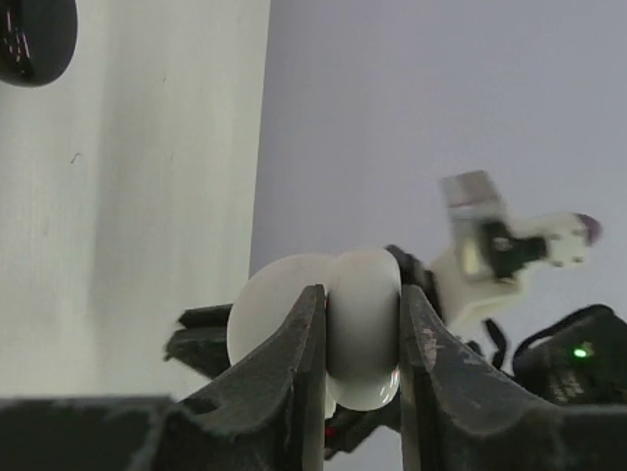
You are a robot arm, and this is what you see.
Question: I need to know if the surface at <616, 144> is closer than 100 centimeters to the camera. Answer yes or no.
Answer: yes

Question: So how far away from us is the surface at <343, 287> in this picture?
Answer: around 14.2 centimeters

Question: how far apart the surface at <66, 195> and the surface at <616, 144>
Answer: around 78.2 centimeters

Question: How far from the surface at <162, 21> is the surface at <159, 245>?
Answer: around 14.9 centimeters

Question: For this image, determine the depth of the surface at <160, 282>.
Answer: around 40.4 centimeters

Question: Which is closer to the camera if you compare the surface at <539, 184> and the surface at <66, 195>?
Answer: the surface at <66, 195>

